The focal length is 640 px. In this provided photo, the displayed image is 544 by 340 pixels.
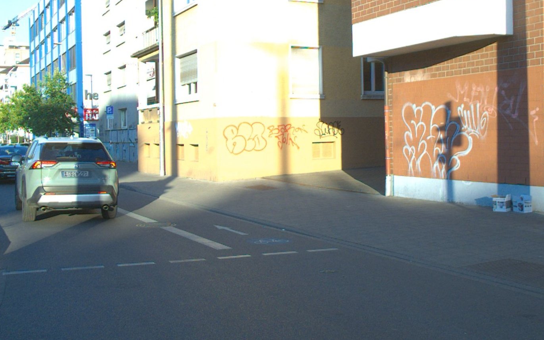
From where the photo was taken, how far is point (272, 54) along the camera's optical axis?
22.7m

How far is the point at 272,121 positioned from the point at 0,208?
10.2m

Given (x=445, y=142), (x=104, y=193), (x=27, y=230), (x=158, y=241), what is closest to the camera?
(x=158, y=241)

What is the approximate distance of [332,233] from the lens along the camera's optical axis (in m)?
10.8

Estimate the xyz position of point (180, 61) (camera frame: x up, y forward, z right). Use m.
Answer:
(4.15, 25.72, -3.69)

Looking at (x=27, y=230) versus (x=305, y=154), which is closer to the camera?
(x=27, y=230)

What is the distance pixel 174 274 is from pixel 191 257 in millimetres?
1063

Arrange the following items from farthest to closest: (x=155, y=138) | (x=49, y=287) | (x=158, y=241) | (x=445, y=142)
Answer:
(x=155, y=138) → (x=445, y=142) → (x=158, y=241) → (x=49, y=287)

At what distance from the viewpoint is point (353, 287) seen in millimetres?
6852

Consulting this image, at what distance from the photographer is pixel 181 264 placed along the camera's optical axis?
27.0 ft

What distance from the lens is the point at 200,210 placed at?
1493 cm

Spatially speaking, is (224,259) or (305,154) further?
(305,154)

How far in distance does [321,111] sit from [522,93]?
11692 mm

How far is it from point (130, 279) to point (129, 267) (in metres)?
0.72

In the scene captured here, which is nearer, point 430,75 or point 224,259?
point 224,259

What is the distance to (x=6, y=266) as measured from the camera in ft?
26.2

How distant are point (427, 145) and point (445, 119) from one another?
84cm

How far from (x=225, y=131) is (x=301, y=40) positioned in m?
4.36

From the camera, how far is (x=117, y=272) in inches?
299

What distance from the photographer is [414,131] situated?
15.3m

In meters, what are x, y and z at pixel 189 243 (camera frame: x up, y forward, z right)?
(-1.08, 9.96, -1.27)

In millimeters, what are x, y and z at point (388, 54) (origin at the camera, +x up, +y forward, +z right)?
(2711, 15856, 2869)

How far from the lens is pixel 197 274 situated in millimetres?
7460
